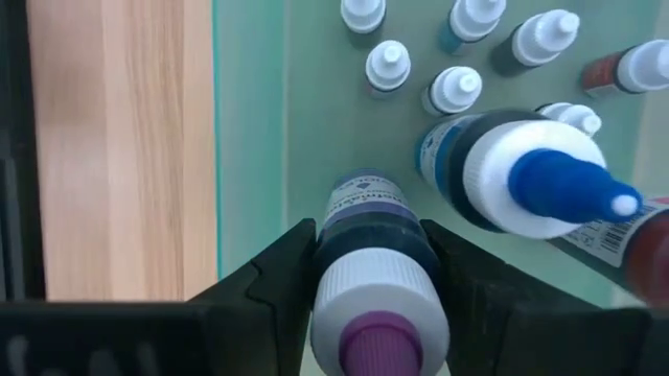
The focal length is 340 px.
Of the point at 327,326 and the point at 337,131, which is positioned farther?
the point at 337,131

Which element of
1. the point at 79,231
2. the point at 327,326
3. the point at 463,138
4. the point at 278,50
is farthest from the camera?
the point at 79,231

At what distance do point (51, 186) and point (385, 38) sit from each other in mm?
207

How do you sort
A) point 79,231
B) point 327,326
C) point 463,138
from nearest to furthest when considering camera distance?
point 327,326, point 463,138, point 79,231

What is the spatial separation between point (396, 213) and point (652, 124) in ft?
0.489

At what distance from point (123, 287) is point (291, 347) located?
0.566 feet

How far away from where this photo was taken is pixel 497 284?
66mm

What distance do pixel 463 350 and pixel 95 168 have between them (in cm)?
20.8

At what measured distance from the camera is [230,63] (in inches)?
6.90

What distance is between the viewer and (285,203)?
0.182 metres

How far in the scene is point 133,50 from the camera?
0.181m

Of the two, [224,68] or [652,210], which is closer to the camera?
[652,210]

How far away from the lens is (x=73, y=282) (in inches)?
8.06

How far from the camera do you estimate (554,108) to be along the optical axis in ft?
0.434

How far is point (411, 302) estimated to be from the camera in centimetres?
6.7

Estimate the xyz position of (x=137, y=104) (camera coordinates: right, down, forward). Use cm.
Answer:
(-10.7, -4.5, 18.5)

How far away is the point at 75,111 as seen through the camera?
7.48 inches

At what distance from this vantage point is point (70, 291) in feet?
0.676

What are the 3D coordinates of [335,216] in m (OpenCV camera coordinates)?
(0.000, 0.008, 0.098)

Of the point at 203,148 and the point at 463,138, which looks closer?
the point at 463,138

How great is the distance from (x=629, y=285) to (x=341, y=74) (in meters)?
0.140

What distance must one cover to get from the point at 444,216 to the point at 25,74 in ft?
0.795

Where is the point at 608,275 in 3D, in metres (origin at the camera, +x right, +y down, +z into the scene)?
(0.093, 0.029, 0.113)
